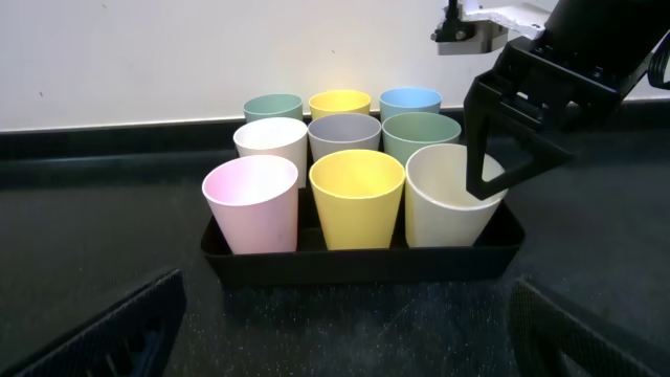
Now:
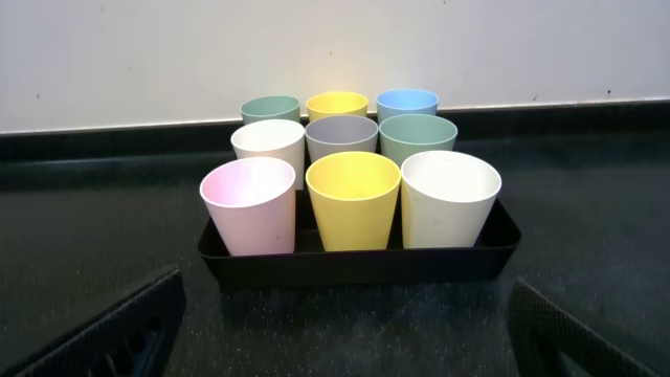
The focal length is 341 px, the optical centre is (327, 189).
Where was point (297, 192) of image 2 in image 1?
[300, 190]
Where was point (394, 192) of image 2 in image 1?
[398, 190]
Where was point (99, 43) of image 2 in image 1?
[102, 41]
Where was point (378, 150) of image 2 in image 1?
[381, 148]
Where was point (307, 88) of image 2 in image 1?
[309, 86]
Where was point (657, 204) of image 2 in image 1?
[663, 204]
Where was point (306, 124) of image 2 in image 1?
[308, 122]
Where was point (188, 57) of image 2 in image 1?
[191, 55]
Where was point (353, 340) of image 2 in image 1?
[355, 339]
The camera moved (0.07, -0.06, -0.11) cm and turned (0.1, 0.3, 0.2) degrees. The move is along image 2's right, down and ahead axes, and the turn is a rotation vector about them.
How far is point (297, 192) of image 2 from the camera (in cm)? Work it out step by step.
In image 1: (300, 190)
Lens distortion: small
Without the rotation = (300, 190) rotated by (-0.1, -0.3, -0.2) degrees = (298, 191)
Shift in x = 298 − 297 = 1 px, too small to triangulate
Depth ≈ 33.0 cm
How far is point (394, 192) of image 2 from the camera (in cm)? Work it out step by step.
In image 1: (398, 190)
Lens distortion: small
Without the rotation = (398, 190) rotated by (-0.1, -0.3, -0.2) degrees = (396, 190)
Shift in x = 396 − 394 = 2 px, too small to triangulate
Depth ≈ 25.3 cm
